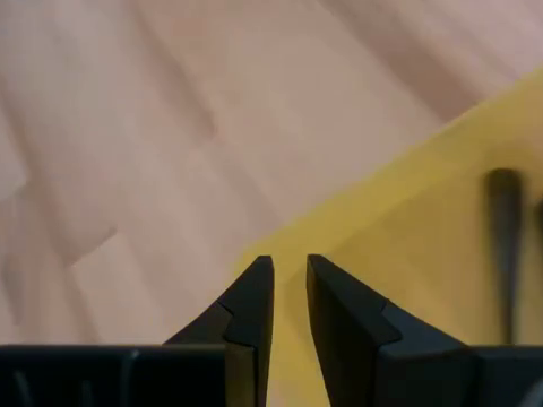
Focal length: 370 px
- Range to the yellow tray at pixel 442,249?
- 19.9 centimetres.
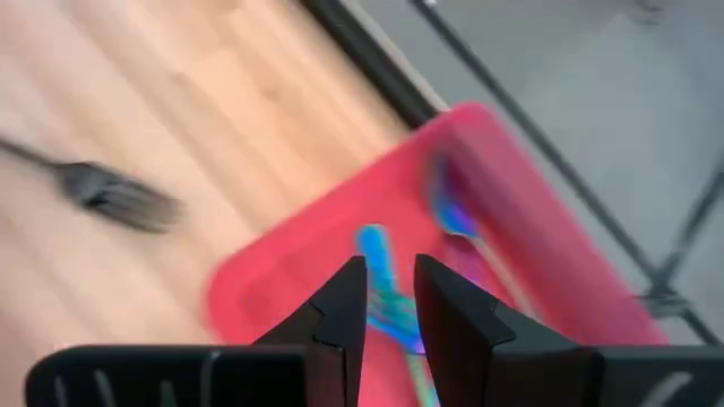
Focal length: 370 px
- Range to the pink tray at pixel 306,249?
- 22.8 centimetres.
